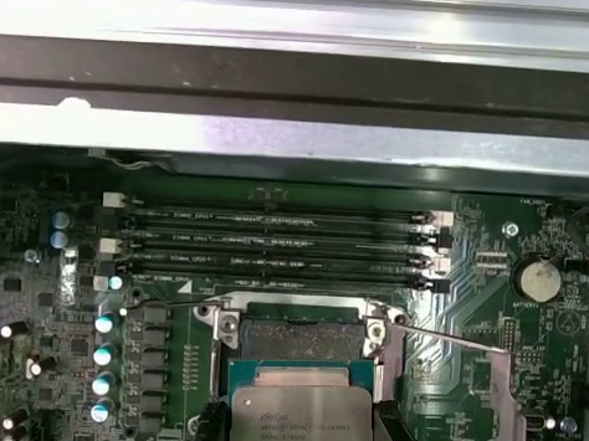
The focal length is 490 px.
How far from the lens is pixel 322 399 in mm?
148

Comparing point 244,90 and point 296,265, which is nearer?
point 244,90

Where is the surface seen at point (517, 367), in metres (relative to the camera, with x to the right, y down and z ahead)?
(0.110, 0.072, 0.245)

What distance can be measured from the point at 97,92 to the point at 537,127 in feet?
0.25

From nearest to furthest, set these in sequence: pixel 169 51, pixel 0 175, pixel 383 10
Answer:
pixel 169 51 < pixel 0 175 < pixel 383 10

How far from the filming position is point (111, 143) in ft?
0.28

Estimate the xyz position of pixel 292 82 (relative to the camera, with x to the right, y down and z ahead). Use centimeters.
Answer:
(0.0, -2.4, 8.5)

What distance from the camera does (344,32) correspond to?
0.847 ft

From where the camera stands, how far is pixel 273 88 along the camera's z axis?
85 millimetres

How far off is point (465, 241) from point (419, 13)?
121 millimetres

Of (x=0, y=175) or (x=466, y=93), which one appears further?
(x=0, y=175)

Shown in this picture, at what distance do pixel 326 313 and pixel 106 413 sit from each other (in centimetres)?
11.2

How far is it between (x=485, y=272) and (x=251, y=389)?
14.6 centimetres

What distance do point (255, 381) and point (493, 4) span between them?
0.23m

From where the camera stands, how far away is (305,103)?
0.09 m

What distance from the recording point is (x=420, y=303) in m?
0.24

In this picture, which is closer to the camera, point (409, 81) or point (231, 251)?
point (409, 81)

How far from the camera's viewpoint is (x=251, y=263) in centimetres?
23.4

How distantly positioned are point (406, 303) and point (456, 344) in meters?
0.03

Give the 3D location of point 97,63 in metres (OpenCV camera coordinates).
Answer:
(-0.034, -0.027, 0.083)

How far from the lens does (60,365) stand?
22.7 cm

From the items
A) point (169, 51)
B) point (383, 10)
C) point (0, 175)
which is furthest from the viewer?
point (383, 10)

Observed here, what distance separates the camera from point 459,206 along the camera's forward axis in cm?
24.3
